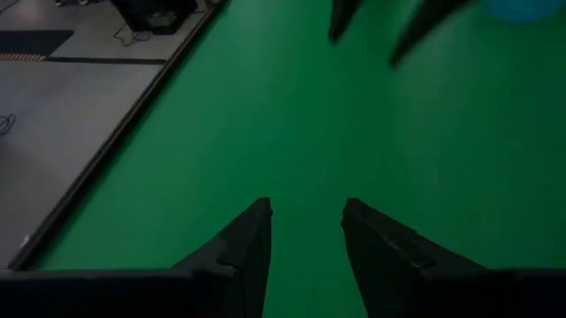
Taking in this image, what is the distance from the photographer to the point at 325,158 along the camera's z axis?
1.336ft

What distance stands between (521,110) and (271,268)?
393 mm

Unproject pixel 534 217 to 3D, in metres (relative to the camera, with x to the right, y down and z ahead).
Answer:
(0.271, 0.061, 0.308)

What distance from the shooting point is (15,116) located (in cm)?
215.1

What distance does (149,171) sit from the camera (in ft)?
1.514

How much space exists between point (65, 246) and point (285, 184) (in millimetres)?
334

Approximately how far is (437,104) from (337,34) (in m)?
0.275

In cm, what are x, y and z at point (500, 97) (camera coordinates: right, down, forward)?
(30.8, -9.2, 40.4)

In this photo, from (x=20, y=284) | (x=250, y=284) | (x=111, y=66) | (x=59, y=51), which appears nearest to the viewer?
(x=20, y=284)

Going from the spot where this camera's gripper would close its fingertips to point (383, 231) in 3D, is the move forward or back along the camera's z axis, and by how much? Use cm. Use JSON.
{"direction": "back", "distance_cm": 3.5}

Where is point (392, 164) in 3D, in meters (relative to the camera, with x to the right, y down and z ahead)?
(0.142, 0.004, 0.380)

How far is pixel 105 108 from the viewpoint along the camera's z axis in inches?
78.16

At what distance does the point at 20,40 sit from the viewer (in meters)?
2.898

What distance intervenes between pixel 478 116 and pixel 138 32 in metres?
2.894

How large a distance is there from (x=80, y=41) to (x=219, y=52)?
284.3 cm

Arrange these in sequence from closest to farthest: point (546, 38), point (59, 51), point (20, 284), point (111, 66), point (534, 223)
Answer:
point (20, 284), point (534, 223), point (546, 38), point (111, 66), point (59, 51)

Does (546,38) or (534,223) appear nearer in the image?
(534,223)

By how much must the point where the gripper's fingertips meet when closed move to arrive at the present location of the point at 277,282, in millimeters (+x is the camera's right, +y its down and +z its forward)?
(-19, 119, 217)

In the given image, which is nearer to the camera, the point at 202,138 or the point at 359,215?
the point at 359,215

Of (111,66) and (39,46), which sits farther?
(39,46)

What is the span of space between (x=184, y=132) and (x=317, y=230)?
0.956 feet

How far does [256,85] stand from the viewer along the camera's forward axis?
0.528m

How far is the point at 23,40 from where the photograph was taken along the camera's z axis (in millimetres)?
2884

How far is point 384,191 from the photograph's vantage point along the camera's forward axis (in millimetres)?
361

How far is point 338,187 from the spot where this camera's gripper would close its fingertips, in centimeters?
27.4

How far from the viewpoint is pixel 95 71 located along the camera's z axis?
229.9 centimetres

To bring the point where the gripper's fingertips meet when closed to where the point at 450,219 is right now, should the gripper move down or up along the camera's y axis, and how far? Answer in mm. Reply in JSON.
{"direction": "down", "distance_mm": 47}
